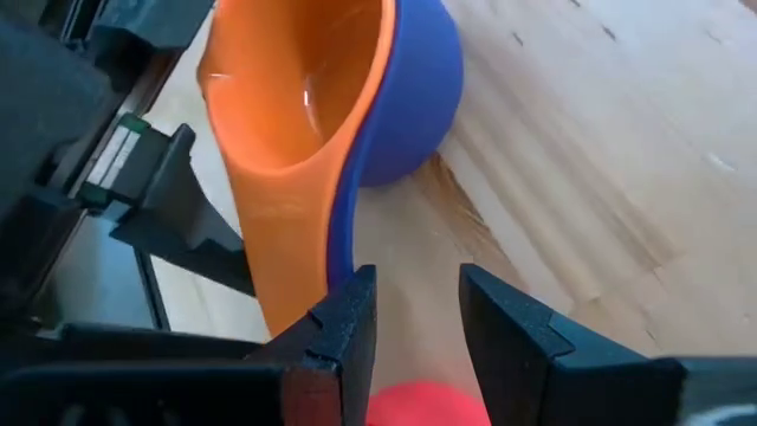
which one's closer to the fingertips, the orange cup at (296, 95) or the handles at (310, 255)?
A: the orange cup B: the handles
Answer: B
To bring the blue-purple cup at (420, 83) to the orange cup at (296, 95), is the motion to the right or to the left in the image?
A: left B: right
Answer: A
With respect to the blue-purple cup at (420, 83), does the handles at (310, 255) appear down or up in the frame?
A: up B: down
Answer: B
